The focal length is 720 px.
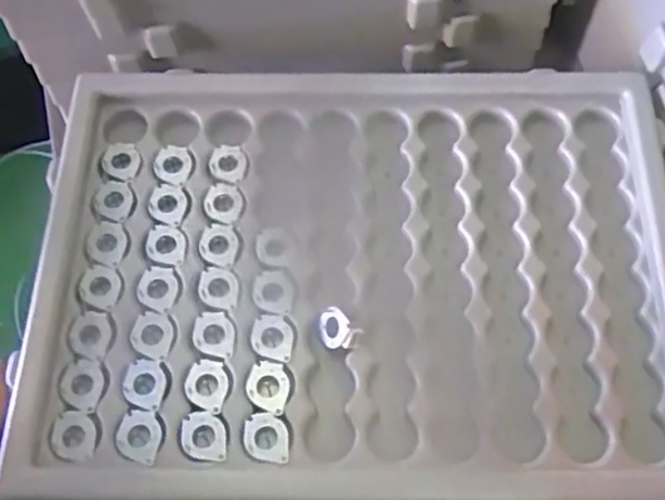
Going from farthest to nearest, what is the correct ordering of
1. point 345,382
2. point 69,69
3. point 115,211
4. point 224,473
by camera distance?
1. point 69,69
2. point 115,211
3. point 345,382
4. point 224,473

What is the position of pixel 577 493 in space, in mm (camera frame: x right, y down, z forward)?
(130, 128, 372)

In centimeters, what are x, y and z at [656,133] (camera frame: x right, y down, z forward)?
(21.8, -7.8, 47.9)

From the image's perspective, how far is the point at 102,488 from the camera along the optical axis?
38.4 cm

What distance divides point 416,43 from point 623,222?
8.60 inches

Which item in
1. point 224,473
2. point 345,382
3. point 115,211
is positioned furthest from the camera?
point 115,211

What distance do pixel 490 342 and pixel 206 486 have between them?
19.0 cm

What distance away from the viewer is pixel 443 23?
1.803 ft

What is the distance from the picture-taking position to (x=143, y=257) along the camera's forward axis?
0.458 m

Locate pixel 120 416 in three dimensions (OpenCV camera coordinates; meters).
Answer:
(-0.122, 0.096, 0.416)

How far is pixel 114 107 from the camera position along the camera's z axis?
511 mm

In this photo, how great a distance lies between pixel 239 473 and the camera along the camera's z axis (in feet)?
1.271

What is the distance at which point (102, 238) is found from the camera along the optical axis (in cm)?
46.6

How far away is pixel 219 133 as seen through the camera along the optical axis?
499mm

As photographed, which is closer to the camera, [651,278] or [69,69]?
[651,278]

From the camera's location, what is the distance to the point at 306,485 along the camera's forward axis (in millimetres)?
386

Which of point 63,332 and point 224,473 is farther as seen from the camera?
point 63,332

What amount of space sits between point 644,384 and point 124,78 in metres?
0.397

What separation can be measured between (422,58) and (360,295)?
239 millimetres

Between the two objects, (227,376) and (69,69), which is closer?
(227,376)

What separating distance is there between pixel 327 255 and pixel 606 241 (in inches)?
7.10

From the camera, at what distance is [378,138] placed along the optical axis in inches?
19.62

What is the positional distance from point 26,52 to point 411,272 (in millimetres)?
325
